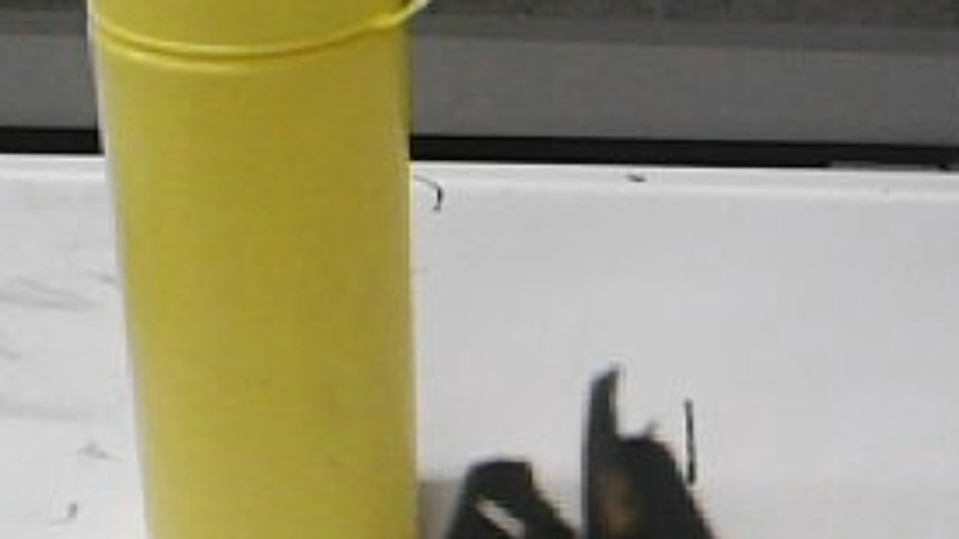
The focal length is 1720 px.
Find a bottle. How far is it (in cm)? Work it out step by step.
Location: (246, 15)
Opposite edges: (103, 124), (407, 124)
Span in pixels = 407 - 103 = 304 px
Real span ≈ 6.0 cm
Depth = focal length × real span / span in pixels = 1720 × 6.0 / 304 = 33.9 cm
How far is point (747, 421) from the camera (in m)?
0.464
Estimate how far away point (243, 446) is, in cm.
35.9
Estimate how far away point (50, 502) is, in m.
0.432
